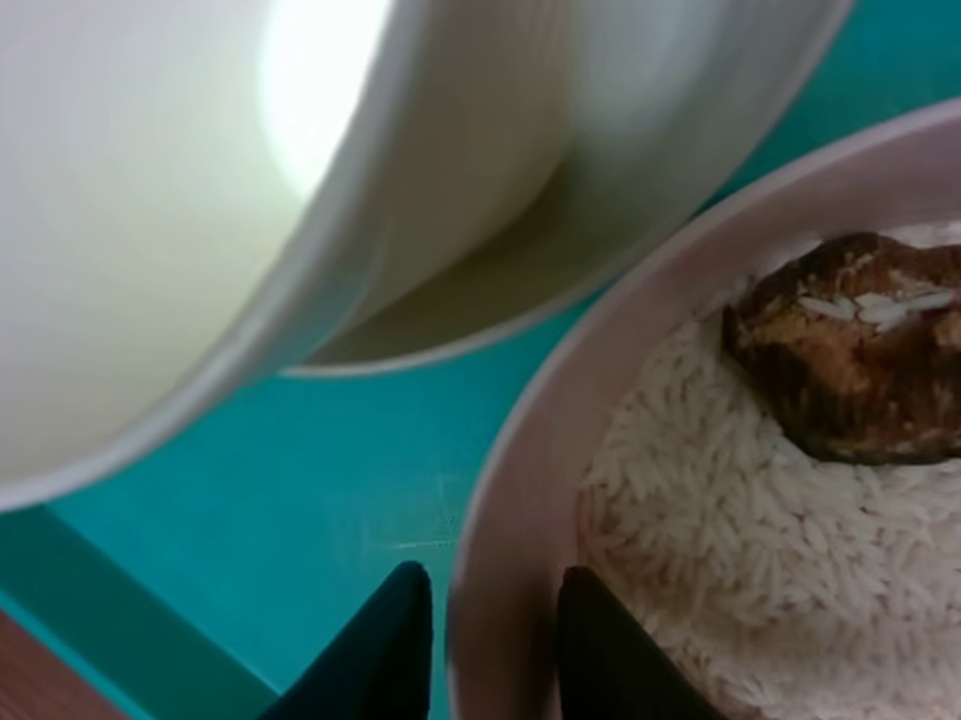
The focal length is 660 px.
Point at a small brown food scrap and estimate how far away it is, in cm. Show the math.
Pixel: (943, 345)
Opposite edges: (931, 247), (931, 462)
Apparent span = 462 - 247 = 215 px
True span ≈ 3.0 cm
Distance from the camera = focal length · true span / apparent span = 660 · 3.0 / 215 = 9.2 cm
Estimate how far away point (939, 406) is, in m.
0.086
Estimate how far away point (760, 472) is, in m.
0.103
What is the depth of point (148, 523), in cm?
14.7
